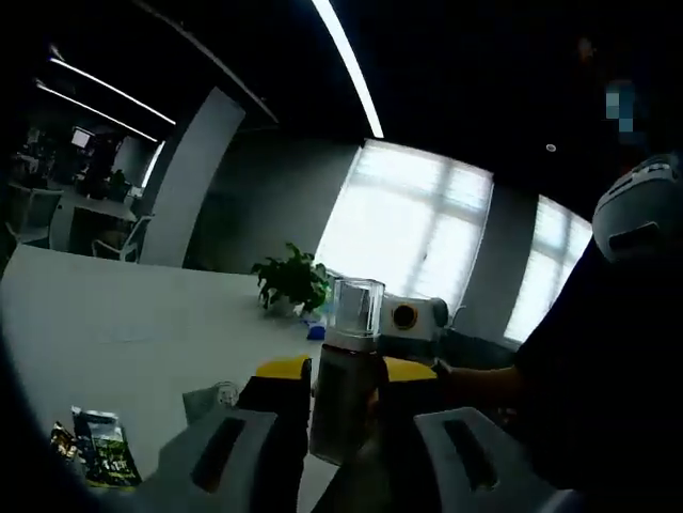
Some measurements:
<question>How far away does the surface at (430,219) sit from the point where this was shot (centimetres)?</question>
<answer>About 242.6 cm.</answer>
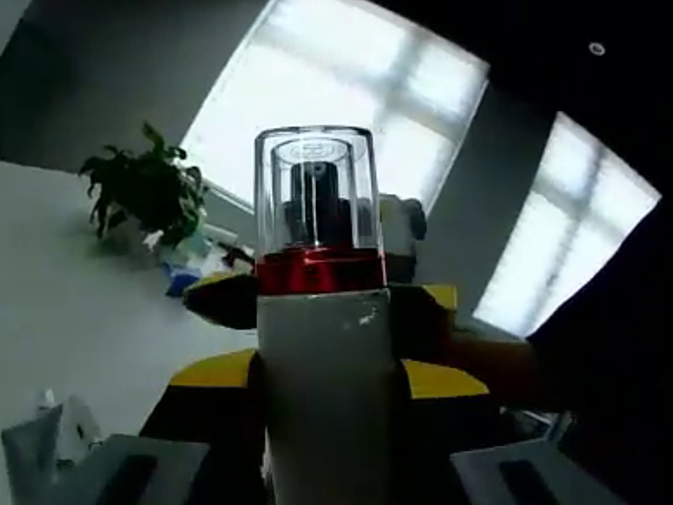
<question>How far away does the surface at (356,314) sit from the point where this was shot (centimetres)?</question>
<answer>About 10.1 cm.</answer>
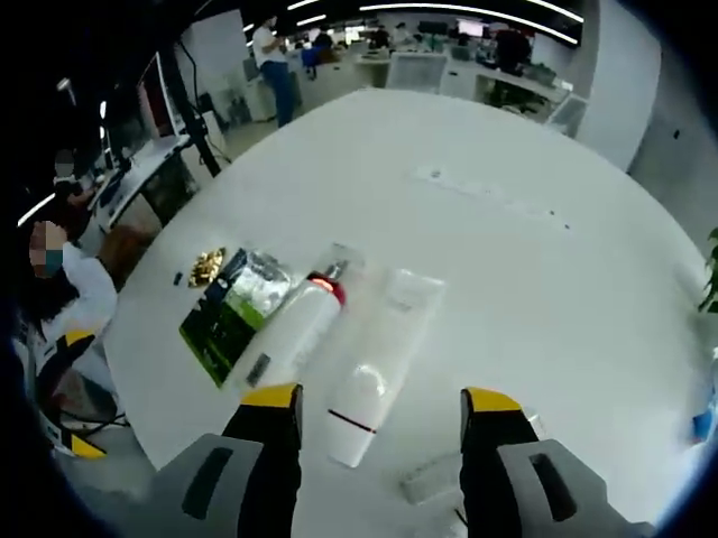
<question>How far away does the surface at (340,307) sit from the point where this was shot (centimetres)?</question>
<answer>About 21.9 cm.</answer>
